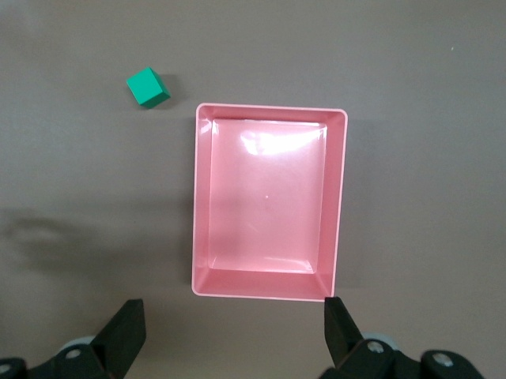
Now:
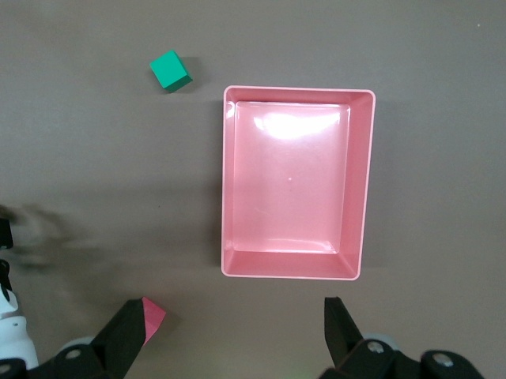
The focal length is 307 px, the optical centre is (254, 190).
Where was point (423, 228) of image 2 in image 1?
[402, 249]
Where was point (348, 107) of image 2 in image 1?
[324, 126]
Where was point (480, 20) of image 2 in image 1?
[453, 44]
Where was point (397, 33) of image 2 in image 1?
[373, 54]
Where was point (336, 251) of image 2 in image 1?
[313, 271]
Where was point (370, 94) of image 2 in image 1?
[342, 113]
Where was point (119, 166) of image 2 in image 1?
[96, 181]
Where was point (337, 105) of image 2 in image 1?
[313, 123]
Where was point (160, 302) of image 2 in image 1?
hidden
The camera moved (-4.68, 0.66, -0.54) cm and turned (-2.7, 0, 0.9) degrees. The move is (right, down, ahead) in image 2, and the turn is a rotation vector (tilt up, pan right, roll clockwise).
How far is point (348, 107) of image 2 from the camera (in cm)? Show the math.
Match in image 1: (324, 126)
Lens distortion: small
Without the rotation = (324, 126) rotated by (2.7, 0, -0.9) degrees = (324, 110)
Parallax in x = 324 - 348 = -24 px
Pixels from centre = 324 - 254 = 70 px
Depth = (focal length * move right - pixels from centre * move ahead) / parallax = (307 * (-4.68) - 70 * (-0.54)) / (-24) = (-1436.76 - (-37.8)) / (-24) = -1398.96 / (-24) = 58.3 cm
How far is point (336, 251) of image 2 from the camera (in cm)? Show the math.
Match in image 1: (313, 271)
Lens distortion: small
Without the rotation = (313, 271) rotated by (2.7, 0, -0.9) degrees = (313, 255)
Parallax in x = 313 - 336 = -23 px
Pixels from centre = 313 - 254 = 59 px
Depth = (focal length * move right - pixels from centre * move ahead) / parallax = (307 * (-4.68) - 59 * (-0.54)) / (-23) = (-1436.76 - (-31.86)) / (-23) = -1404.9 / (-23) = 61.1 cm
